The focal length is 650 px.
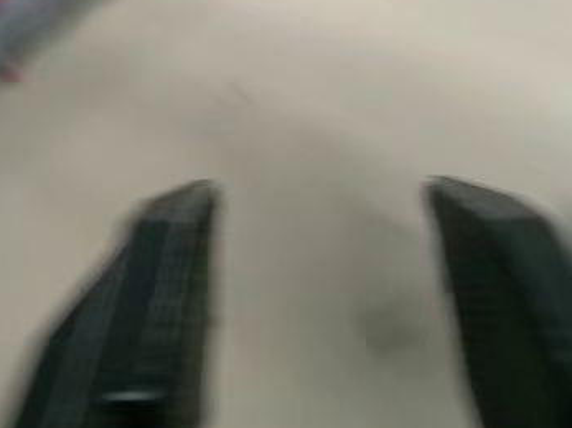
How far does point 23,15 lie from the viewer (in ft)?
0.709

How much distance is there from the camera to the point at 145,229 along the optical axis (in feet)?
0.250

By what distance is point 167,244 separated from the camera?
0.074m

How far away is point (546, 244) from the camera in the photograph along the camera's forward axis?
2.94 inches

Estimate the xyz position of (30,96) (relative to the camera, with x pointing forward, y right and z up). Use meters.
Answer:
(0.210, -0.086, 0.039)

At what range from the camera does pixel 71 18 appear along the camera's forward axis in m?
0.232

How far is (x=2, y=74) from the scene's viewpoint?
216 mm

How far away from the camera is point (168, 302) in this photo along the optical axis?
68mm

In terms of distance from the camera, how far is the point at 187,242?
7.5 cm

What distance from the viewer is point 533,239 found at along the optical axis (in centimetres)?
7.5
